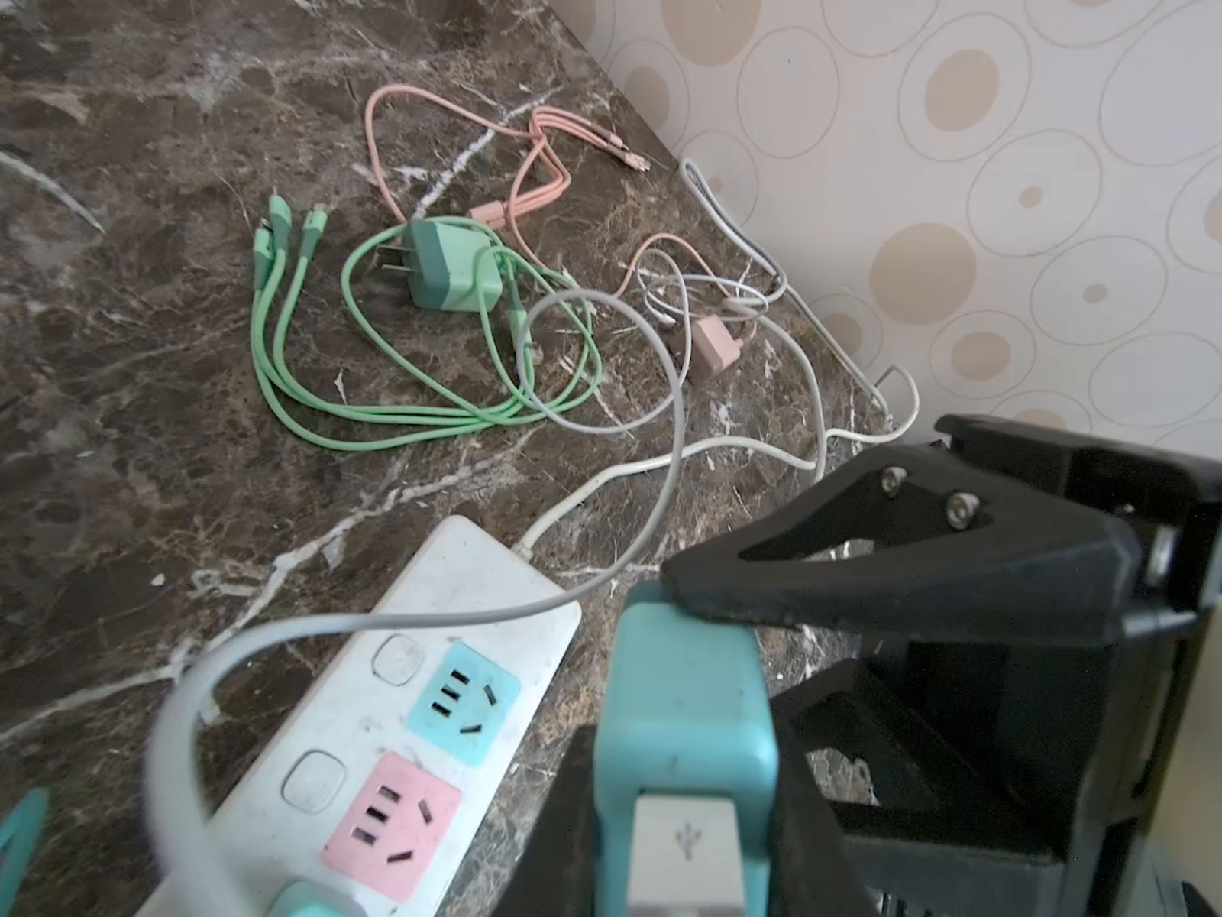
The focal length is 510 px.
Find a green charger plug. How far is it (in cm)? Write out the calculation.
Position in the image: (452, 275)
Edge pixels: (450, 310), (455, 226)
Apparent size = √((455 − 450)² + (310 − 226)²) = 84 px
True size ≈ 4.5 cm
Depth = focal length × true size ÷ apparent size = 510 × 4.5 ÷ 84 = 27.3 cm
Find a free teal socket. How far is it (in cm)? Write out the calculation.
Position in the image: (457, 714)
Edge pixels: (429, 682), (500, 726)
Apparent size = √((500 − 429)² + (726 − 682)²) = 84 px
True size ≈ 3.4 cm
Depth = focal length × true size ÷ apparent size = 510 × 3.4 ÷ 84 = 20.6 cm
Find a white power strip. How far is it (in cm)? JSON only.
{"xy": [305, 791], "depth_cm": 17.0}
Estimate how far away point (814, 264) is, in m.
0.596
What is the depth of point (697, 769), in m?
0.073
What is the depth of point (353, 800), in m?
0.178
